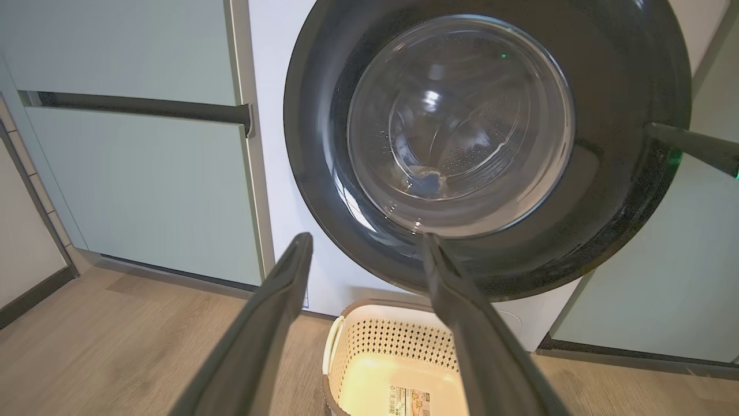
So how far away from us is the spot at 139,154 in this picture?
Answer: 552 mm
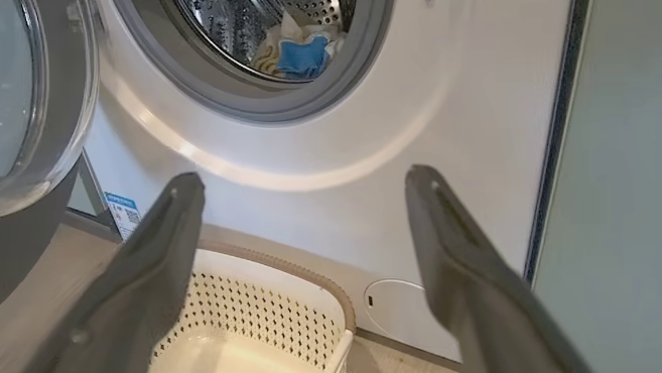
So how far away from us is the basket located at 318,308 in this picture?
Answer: 571 mm
